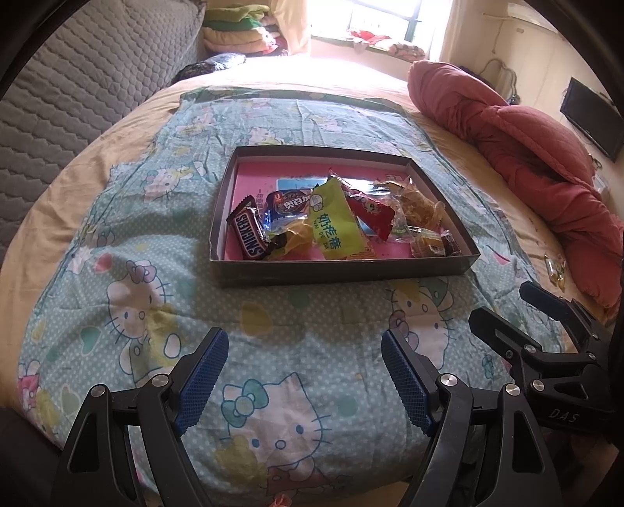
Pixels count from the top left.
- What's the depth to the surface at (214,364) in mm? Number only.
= 96
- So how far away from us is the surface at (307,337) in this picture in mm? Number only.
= 193
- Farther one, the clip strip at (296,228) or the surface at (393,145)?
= no clip strip visible
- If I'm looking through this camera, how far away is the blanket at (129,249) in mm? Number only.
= 217
